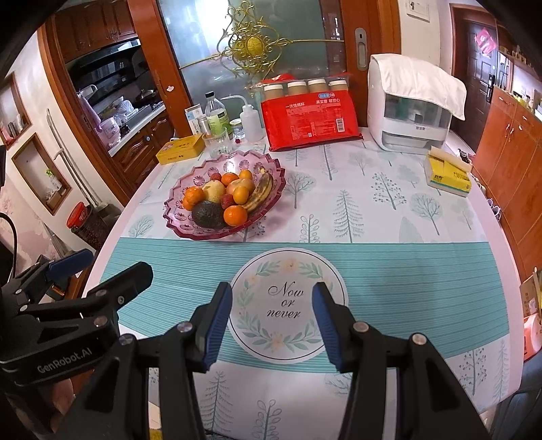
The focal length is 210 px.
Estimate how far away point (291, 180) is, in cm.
50.0
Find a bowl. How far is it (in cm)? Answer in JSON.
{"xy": [179, 219], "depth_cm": 41.7}
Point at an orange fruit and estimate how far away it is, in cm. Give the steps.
Position in the image: (236, 216)
Endpoints: (223, 215), (247, 215)
Span in the image = 247 - 223 = 24 px
Actual span ≈ 4.5 cm
Distance = focal length × actual span / span in the image = 210 × 4.5 / 24 = 39.4 cm
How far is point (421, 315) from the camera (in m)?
0.258
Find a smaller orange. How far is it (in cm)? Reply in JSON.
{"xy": [194, 194], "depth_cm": 39.9}
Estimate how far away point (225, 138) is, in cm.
58.7
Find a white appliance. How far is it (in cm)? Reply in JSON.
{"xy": [413, 103], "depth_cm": 37.7}
